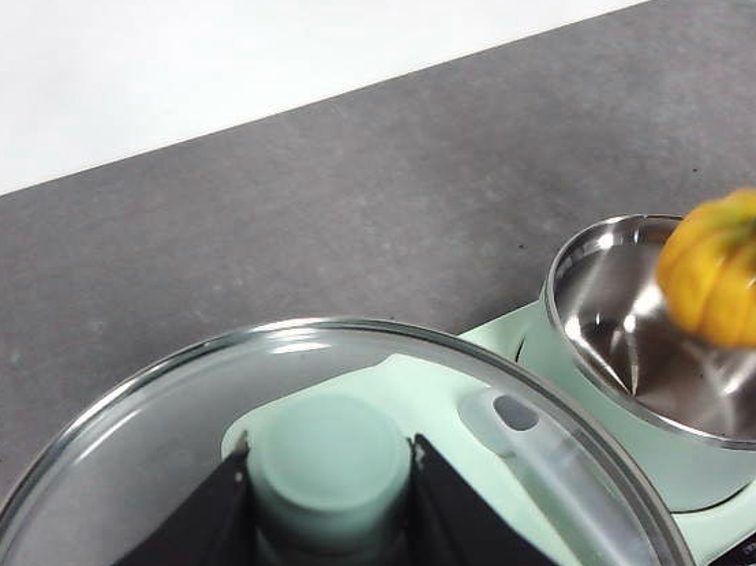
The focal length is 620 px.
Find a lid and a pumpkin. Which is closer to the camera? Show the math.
Lid: at (134, 454), depth: about 16.5 cm
Pumpkin: at (707, 263), depth: about 31.3 cm
Comparison: 16.5 < 31.3
Closer to the camera: lid
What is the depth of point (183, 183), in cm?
61.2
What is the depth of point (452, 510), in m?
0.089
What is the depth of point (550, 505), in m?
0.163
